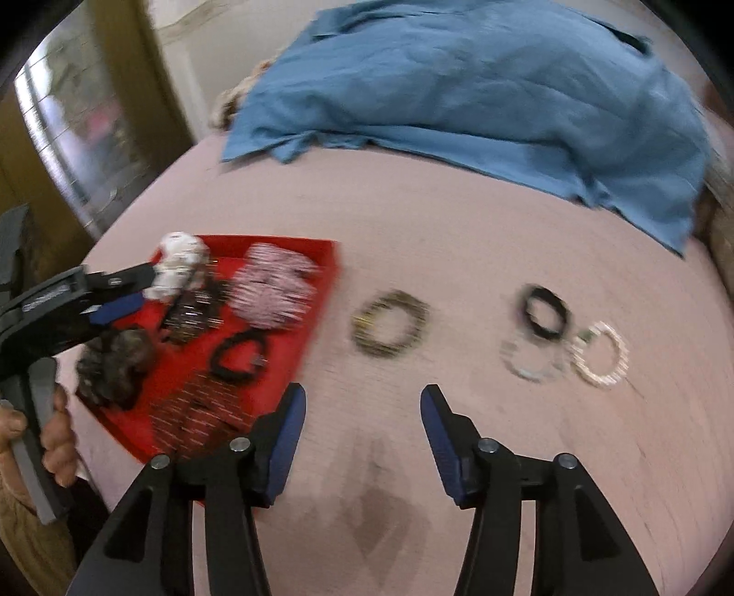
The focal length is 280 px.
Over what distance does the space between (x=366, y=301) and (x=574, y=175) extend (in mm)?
417

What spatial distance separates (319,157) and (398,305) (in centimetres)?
34.5

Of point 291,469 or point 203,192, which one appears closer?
point 291,469

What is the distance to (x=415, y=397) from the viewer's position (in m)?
0.195

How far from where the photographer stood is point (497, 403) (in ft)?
0.605

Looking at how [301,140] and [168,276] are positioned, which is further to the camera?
[301,140]

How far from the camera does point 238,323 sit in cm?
24.0

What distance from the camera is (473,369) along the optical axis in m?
0.202

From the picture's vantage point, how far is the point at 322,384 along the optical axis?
0.207 metres

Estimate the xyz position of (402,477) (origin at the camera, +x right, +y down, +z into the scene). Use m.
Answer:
(0.026, 0.106, 0.163)

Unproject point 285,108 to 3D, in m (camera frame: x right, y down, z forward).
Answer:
(-0.152, -0.410, 0.429)

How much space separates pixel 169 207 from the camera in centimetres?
41.9

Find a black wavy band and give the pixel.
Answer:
(546, 310)

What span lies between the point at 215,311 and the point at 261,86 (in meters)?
0.563

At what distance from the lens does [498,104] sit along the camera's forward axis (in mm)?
304

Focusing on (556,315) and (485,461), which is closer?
(485,461)

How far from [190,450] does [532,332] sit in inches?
11.02

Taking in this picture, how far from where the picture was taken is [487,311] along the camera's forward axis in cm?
22.9
